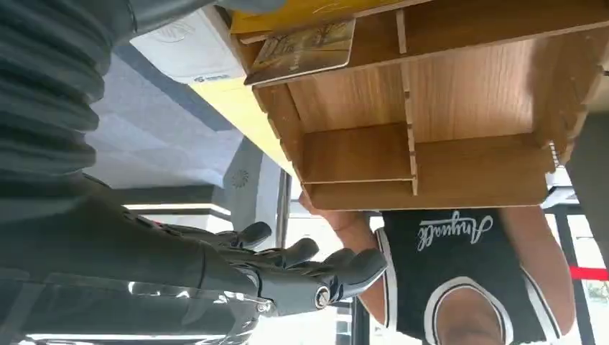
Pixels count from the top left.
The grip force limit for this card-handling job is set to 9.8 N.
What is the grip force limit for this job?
9.8 N
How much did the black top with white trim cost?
The photo doesn't show its price, so I can't tell.
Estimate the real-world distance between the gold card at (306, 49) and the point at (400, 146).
My estimate is 13.7 cm.
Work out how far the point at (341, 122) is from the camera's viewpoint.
Its depth is about 28.5 cm.
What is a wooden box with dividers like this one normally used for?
It is normally used for storing and sorting small items in separate sections.
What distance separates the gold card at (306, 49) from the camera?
Close to 16.3 cm.
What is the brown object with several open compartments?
It is a wooden organizer with divided compartments.
